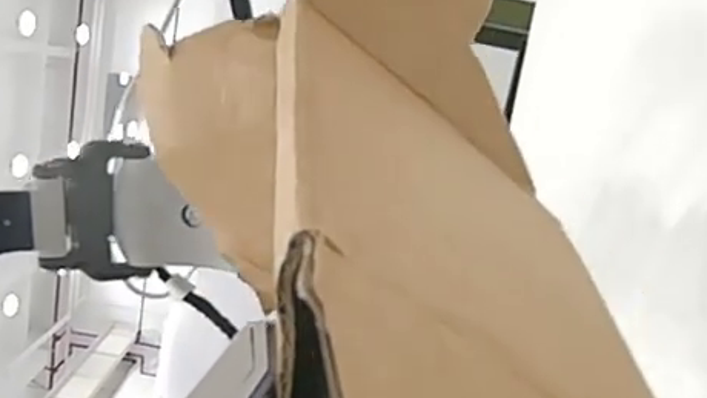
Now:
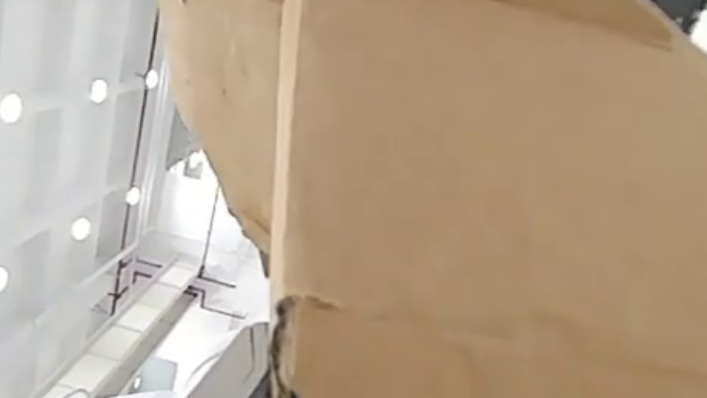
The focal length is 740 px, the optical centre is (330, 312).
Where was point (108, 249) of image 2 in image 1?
[40, 323]
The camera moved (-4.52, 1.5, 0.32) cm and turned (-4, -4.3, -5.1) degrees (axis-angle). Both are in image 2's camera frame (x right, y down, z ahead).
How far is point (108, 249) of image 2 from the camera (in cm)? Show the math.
Same point in image 1: (40, 323)
Lens distortion: small
With the camera's turn undone = (40, 323) rotated by (4, 4.3, 5.1) degrees = (104, 249)
Parallax in x = 104 − 108 = -4 px, too small to triangulate
Depth ≈ 633.1 cm
